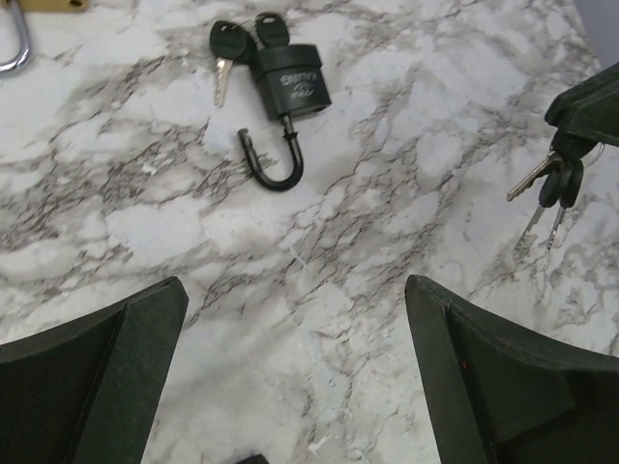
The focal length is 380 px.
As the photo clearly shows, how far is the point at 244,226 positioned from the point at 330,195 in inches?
3.04

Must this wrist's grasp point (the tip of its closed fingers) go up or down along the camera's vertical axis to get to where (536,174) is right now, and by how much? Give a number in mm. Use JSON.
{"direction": "up", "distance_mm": 49}

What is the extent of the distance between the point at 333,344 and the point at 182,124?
194 millimetres

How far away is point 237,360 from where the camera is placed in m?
0.253

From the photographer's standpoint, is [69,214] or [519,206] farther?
[519,206]

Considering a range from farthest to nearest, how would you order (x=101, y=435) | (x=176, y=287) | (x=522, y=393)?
(x=176, y=287)
(x=101, y=435)
(x=522, y=393)

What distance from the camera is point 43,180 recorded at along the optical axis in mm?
223

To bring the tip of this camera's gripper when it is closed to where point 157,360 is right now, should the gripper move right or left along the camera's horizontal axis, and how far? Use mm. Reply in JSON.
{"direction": "left", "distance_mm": 44}

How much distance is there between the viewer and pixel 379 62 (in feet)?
1.174

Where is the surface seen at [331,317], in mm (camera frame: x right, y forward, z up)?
(14, 289, -61)

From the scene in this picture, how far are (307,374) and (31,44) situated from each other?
28.0 centimetres

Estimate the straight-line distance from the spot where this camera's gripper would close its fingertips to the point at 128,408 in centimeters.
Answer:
7.0

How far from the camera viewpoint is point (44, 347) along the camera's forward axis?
0.079 metres

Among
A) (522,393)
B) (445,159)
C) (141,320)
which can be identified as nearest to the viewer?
(522,393)

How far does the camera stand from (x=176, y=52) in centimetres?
27.2

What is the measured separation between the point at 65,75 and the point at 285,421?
0.269 metres

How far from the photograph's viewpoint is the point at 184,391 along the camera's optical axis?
23.6 centimetres

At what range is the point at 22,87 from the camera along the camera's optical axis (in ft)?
0.743

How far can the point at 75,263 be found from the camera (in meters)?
0.223

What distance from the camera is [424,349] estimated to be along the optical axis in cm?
12.8

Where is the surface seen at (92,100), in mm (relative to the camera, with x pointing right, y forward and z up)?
(-142, 242, 88)

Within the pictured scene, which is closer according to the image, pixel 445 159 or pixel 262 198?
pixel 262 198

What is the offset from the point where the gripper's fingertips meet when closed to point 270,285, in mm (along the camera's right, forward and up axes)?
(-23, 124, -16)

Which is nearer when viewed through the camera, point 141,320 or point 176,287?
point 141,320

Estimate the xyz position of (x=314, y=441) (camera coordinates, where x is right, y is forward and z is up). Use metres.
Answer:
(0.001, 0.267, -0.145)

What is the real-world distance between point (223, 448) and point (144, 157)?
0.196 metres

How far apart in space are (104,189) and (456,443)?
233 mm
